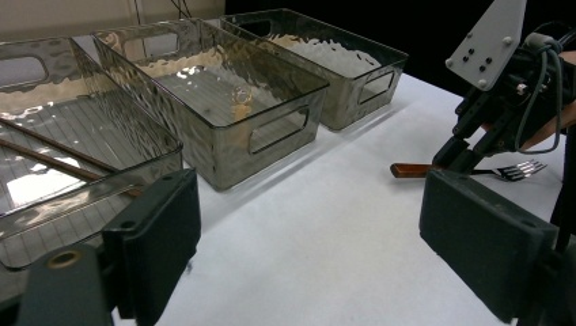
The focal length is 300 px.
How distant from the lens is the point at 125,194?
0.869 feet

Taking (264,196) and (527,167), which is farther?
(527,167)

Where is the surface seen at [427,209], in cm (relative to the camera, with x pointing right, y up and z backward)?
(4.4, -1.5, -9.3)

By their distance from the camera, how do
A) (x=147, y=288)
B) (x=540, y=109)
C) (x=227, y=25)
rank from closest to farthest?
(x=147, y=288) → (x=540, y=109) → (x=227, y=25)

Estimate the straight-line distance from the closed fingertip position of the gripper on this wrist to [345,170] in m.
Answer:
0.229

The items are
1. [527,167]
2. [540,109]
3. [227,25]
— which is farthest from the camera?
[227,25]

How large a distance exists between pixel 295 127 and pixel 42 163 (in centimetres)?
27.2

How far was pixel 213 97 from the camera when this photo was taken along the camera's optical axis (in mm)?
420

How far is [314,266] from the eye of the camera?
238 mm

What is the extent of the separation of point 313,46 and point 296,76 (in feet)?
0.727

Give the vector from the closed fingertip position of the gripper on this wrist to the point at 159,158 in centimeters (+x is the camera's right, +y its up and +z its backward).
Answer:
(-9.8, 1.1, -8.9)

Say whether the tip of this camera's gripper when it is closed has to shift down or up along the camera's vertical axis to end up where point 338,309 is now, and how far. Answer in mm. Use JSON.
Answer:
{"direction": "down", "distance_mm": 99}

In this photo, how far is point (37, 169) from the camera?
0.914 ft

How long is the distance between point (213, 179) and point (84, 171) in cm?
12.1

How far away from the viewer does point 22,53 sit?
318mm

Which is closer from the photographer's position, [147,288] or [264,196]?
[147,288]

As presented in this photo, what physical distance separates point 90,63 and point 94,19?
60.3 cm

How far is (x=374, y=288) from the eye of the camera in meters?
0.230

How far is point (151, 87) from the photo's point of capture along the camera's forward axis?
293 millimetres

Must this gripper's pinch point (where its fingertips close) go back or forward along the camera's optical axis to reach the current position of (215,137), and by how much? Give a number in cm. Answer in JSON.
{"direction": "forward", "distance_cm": 13.1}

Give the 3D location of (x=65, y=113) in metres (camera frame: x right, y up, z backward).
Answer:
(-0.265, 0.059, -0.349)

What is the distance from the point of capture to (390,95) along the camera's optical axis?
0.455 metres

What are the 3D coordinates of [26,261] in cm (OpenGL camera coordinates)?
(-18.9, -7.1, -21.1)

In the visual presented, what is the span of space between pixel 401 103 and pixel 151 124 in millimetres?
382

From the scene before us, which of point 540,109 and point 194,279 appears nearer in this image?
point 194,279

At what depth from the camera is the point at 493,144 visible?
279 millimetres

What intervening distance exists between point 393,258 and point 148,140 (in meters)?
0.240
